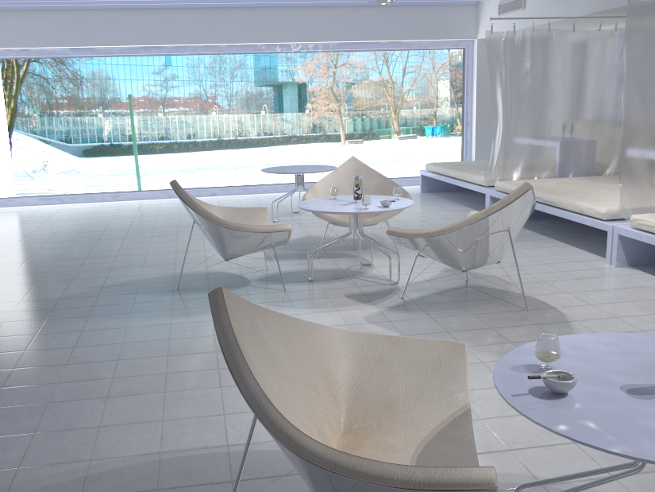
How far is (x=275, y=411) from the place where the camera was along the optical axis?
163 centimetres

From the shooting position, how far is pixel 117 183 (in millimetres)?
10987

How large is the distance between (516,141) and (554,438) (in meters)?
5.08

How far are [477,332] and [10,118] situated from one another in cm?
903

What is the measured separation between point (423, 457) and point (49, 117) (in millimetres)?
10087

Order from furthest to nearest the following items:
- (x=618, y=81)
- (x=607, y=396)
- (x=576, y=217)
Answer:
(x=618, y=81), (x=576, y=217), (x=607, y=396)

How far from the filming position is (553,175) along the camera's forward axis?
7370 mm

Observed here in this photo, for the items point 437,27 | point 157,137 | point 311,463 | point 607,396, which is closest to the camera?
point 311,463

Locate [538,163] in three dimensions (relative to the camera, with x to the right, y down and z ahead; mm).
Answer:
(2184, -854, 7378)

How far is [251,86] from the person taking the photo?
11.1 metres

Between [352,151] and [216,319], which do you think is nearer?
[216,319]

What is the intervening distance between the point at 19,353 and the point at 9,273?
2.01 m

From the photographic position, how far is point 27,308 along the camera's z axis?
176 inches

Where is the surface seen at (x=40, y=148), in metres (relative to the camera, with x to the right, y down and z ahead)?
(-4.39, -1.50, 10.67)

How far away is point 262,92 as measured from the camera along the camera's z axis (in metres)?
11.2

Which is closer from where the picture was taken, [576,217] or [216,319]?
[216,319]

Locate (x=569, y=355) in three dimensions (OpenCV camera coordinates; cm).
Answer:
(68, 31, 199)

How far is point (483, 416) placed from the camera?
282cm

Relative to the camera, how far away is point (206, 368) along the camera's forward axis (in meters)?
3.39

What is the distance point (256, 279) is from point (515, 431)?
2.72 m

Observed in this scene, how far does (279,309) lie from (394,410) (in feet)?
7.23

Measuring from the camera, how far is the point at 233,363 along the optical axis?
5.76 feet

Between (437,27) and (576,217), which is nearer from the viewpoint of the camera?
(576,217)
